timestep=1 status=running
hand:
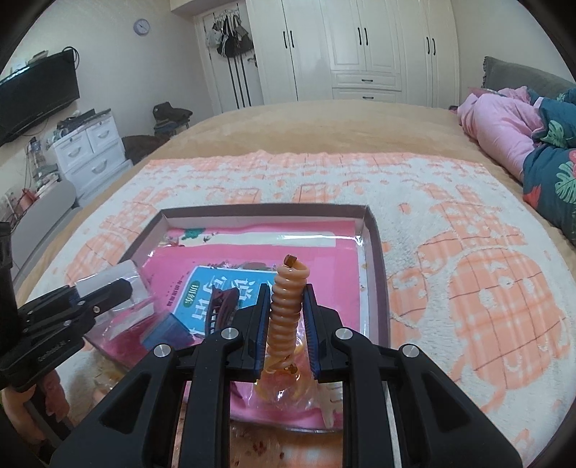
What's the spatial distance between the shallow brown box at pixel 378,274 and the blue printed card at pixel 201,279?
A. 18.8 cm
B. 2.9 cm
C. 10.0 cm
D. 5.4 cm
A
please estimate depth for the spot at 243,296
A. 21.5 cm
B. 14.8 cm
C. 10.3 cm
A
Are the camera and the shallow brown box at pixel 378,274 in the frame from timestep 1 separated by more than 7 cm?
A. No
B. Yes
B
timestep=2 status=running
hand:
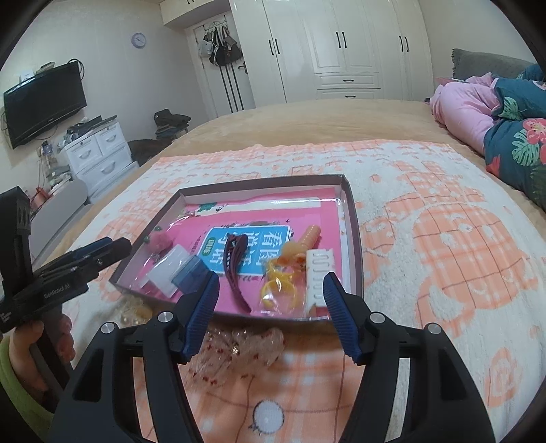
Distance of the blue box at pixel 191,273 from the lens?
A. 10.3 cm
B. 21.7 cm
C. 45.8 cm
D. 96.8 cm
B
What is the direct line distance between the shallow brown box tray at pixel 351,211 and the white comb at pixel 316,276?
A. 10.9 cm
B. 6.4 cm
A
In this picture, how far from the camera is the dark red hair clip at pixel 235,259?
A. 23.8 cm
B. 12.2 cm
A
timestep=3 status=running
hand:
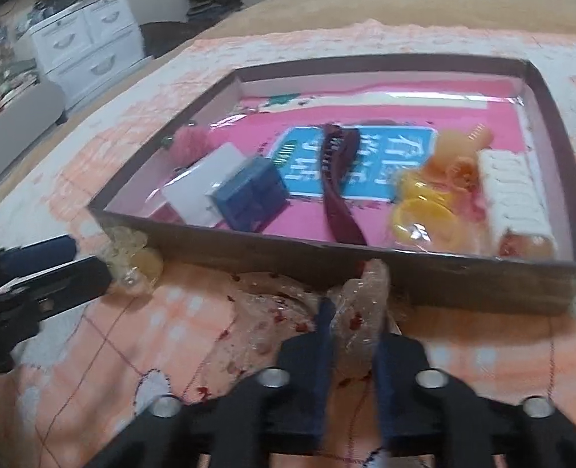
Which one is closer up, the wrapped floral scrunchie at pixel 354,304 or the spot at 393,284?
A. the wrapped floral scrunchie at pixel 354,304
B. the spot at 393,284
A
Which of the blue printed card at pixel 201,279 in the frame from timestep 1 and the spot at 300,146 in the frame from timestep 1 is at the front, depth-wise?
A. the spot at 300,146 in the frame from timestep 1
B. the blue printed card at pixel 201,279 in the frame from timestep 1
B
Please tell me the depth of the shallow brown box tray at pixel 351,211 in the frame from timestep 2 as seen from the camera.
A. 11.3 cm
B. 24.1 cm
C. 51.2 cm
B
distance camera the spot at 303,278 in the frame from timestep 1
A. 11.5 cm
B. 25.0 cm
A
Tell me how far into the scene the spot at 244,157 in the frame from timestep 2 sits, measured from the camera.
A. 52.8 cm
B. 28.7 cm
A
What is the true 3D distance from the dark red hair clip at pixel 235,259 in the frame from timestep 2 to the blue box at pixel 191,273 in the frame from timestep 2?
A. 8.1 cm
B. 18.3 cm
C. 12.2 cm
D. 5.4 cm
D
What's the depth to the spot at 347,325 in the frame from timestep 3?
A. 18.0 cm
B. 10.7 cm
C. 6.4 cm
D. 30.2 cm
B
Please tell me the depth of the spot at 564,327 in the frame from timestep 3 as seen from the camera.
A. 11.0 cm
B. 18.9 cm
A
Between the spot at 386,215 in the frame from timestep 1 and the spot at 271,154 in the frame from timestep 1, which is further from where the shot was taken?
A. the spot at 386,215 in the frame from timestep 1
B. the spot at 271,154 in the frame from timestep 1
B
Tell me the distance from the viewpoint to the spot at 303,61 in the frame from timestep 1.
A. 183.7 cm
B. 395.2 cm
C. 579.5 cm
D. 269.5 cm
A
